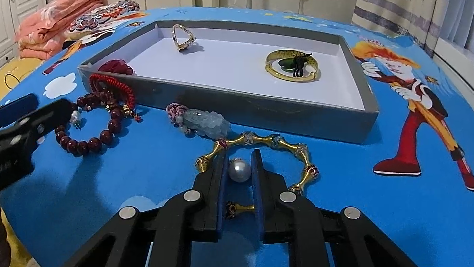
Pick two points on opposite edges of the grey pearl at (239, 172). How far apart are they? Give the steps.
Actual size: about 1.5 cm
Opposite edges: (239, 158), (239, 182)
Size in the image = 182 - 158 = 24 px
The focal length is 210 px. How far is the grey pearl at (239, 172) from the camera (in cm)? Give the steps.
Depth = focal length * actual size / size in the image = 210 * 1.5 / 24 = 13.1 cm
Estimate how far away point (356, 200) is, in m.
0.11
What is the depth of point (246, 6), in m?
0.94
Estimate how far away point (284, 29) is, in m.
0.27
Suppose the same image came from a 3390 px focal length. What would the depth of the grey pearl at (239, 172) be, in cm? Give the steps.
Depth = focal length * actual size / size in the image = 3390 * 1.5 / 24 = 211.9 cm
